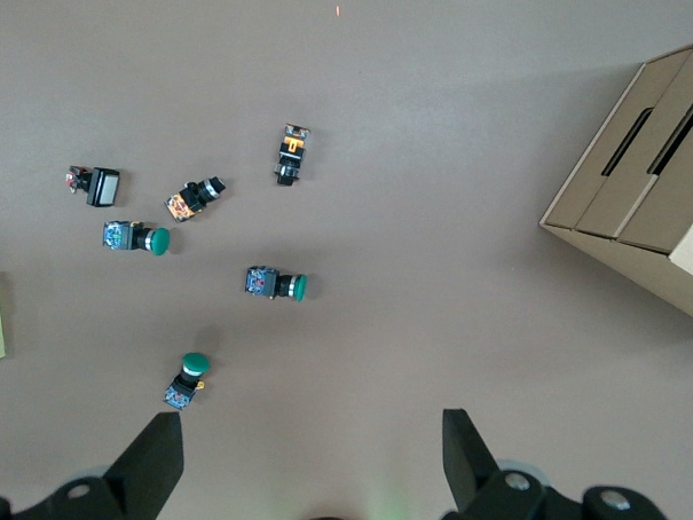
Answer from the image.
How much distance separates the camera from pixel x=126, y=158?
59 centimetres.
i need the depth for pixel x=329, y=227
61 centimetres.
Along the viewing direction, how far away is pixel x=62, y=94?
58 centimetres.
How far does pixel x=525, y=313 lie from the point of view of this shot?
63 centimetres.
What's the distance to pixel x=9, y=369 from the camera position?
65 centimetres.
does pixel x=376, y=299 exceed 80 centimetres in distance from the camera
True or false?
False.
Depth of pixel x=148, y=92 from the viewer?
58 centimetres.
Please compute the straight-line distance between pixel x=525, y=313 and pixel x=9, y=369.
76 centimetres.
